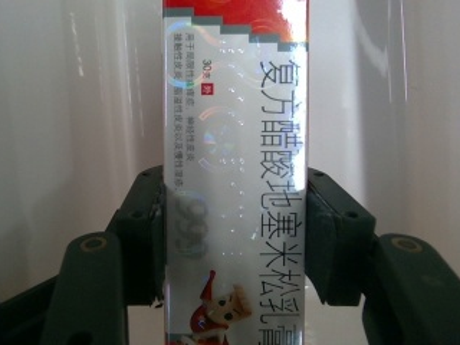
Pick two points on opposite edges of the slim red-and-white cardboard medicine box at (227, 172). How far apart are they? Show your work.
Actual size ≈ 3.8 cm
Opposite edges: (164, 172), (305, 172)
Apparent size = 305 - 164 = 141 px
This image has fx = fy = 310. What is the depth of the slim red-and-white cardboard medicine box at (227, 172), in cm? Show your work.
Depth = focal length · actual size / apparent size = 310 · 3.8 / 141 = 8.4 cm
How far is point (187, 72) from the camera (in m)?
0.083
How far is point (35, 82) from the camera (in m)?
0.171
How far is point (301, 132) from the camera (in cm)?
8.3
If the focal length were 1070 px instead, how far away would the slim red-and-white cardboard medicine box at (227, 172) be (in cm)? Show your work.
Depth = focal length · actual size / apparent size = 1070 · 3.8 / 141 = 28.8 cm
